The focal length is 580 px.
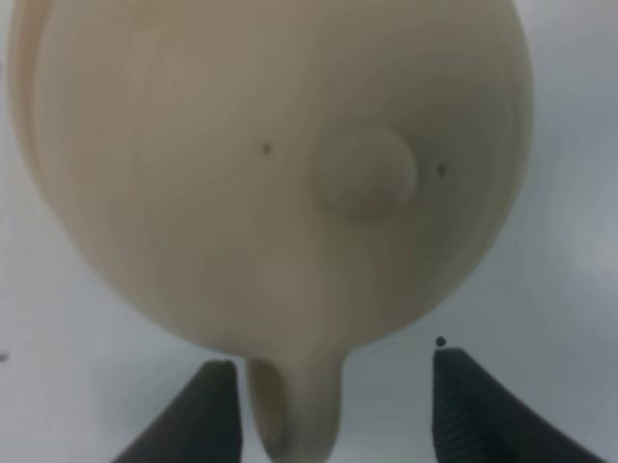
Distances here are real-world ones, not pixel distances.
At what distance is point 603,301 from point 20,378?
17.9 centimetres

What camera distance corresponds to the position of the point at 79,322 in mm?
152

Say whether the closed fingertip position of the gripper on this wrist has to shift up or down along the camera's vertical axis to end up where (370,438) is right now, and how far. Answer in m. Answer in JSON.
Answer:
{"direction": "down", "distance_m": 0.035}

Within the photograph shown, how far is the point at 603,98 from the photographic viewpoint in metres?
0.172

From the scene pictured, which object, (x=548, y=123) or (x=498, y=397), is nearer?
(x=498, y=397)

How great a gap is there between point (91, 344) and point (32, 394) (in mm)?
20

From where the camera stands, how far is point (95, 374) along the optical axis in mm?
158

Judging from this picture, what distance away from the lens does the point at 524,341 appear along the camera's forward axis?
0.193 m

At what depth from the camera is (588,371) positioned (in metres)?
0.204

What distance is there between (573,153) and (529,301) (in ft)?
0.158

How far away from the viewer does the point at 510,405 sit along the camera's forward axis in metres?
0.094

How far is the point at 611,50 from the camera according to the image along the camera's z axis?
167mm

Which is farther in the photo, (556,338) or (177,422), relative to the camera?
(556,338)

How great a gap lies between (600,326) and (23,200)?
0.181m

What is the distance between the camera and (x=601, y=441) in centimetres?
21.7

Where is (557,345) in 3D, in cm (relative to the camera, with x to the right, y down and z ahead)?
(8.4, 3.7, 19.7)

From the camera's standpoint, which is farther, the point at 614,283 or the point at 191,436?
the point at 614,283

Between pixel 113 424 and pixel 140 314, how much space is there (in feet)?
0.111

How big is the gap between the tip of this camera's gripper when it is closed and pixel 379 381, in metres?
0.068

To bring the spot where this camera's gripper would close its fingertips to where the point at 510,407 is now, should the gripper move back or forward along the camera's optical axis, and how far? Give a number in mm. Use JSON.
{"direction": "back", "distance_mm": 27}

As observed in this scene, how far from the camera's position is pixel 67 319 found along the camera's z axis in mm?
151

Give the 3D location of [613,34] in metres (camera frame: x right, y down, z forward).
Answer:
(0.087, -0.057, 0.166)

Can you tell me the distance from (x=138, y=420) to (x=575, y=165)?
0.148 meters

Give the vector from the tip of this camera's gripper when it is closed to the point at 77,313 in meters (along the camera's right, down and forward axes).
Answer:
(-0.064, -0.010, 0.031)

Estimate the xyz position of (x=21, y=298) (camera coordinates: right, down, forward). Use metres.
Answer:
(-0.071, 0.016, 0.146)
